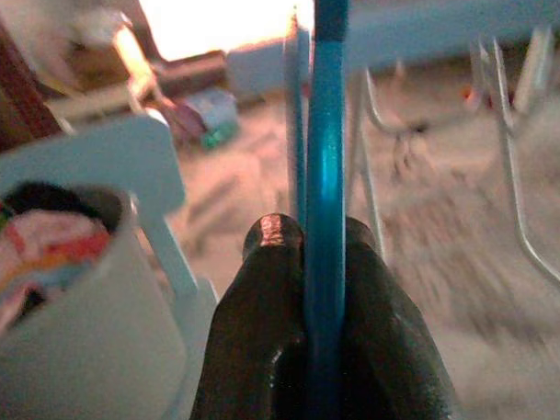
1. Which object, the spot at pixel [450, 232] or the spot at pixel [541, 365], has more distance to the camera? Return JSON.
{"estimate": "spot at pixel [450, 232]"}
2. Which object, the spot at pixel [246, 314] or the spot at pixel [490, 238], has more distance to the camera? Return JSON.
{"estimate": "spot at pixel [490, 238]"}
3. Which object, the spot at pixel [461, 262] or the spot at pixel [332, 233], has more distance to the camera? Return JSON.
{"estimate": "spot at pixel [461, 262]"}
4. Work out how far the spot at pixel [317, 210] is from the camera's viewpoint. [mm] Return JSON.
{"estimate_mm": 65}
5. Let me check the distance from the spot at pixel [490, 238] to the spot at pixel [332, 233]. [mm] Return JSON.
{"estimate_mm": 1172}
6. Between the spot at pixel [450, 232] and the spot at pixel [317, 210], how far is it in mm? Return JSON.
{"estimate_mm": 1180}
